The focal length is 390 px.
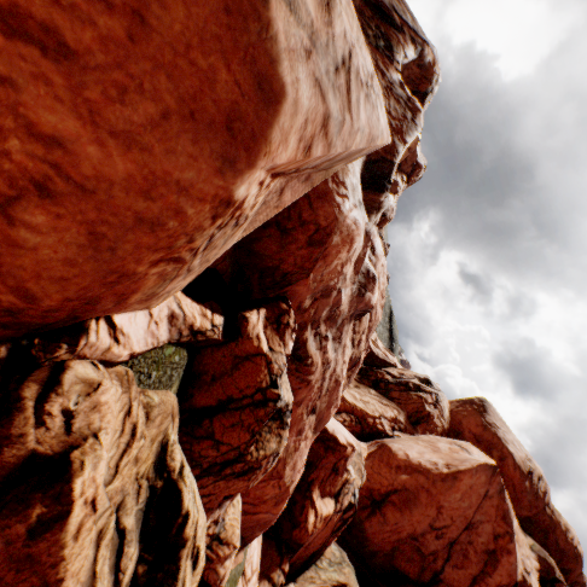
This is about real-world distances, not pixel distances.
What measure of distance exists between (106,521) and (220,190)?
215 cm

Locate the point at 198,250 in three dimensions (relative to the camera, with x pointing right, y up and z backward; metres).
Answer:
(-0.62, 0.28, -2.61)

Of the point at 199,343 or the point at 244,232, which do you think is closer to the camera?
the point at 244,232

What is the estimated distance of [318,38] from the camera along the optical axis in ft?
7.12

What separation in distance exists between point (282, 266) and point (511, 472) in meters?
43.1

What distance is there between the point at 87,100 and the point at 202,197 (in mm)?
615

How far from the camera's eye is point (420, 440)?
106 feet

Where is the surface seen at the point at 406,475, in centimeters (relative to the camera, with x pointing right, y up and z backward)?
(777, -1245, -2565)

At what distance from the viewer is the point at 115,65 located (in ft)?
5.21

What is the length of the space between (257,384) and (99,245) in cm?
296

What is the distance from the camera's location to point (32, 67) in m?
1.47

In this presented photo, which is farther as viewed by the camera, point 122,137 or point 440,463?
point 440,463

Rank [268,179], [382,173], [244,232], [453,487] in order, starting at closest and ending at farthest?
1. [268,179]
2. [244,232]
3. [382,173]
4. [453,487]

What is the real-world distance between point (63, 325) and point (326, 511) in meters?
17.4

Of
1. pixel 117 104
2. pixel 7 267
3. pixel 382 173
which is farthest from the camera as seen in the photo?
pixel 382 173

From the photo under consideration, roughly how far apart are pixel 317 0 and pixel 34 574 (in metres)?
3.30

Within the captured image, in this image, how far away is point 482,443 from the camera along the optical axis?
38.9m

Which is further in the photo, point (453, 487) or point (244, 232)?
point (453, 487)

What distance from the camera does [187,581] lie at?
2.97 metres

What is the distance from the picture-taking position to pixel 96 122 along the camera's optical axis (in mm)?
1651

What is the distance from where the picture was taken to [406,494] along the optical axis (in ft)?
81.8

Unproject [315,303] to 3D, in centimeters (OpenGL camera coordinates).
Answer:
(34, -16, -569)

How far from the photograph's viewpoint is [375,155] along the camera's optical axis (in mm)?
5861
